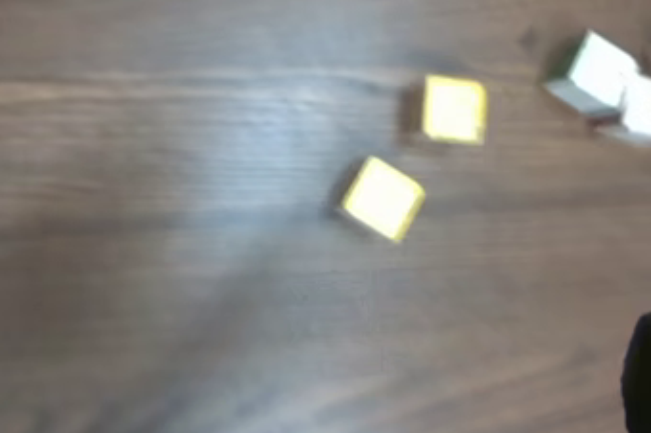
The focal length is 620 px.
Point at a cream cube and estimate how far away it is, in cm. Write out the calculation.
Position in the image: (596, 68)
Opposite edges: (573, 108), (615, 47)
Size in the image = √((615 - 573)² + (108 - 47)²) = 74 px
Physical size ≈ 3.9 cm
Distance from the camera = focal length × physical size / size in the image = 620 × 3.9 / 74 = 32.7 cm
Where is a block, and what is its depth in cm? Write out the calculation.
Position in the image: (383, 200)
Opposite edges: (354, 182), (414, 216)
Size in the image = √((414 - 354)² + (216 - 182)²) = 69 px
Physical size ≈ 3.4 cm
Distance from the camera = focal length × physical size / size in the image = 620 × 3.4 / 69 = 30.6 cm
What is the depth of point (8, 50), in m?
0.309
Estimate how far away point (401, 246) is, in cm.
33.3
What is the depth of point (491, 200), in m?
0.344
